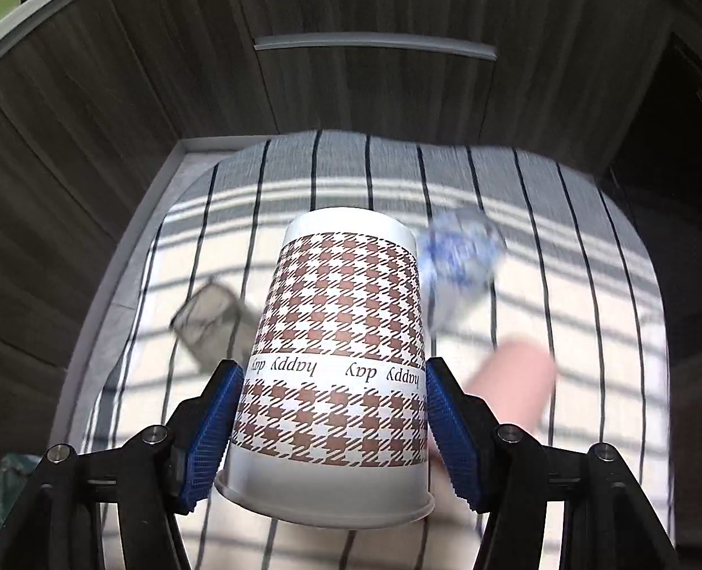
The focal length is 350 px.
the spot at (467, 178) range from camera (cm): 37.7
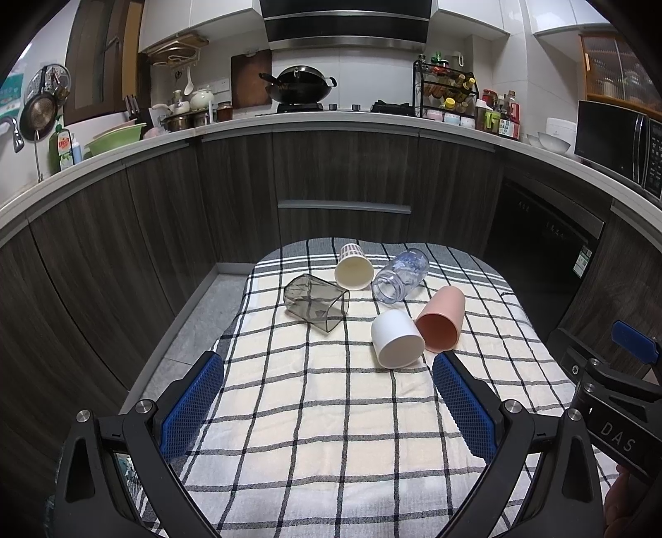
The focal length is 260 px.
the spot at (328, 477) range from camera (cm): 21.9
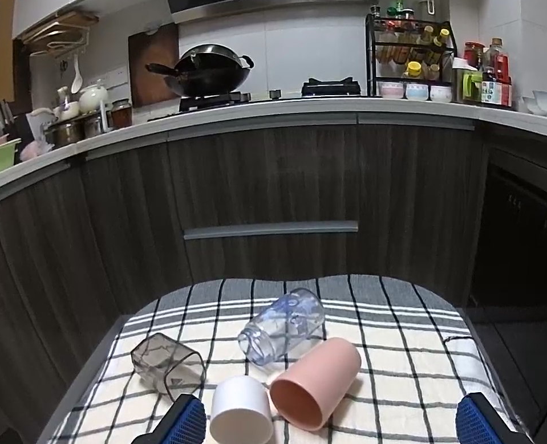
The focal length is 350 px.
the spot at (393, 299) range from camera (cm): 58.8
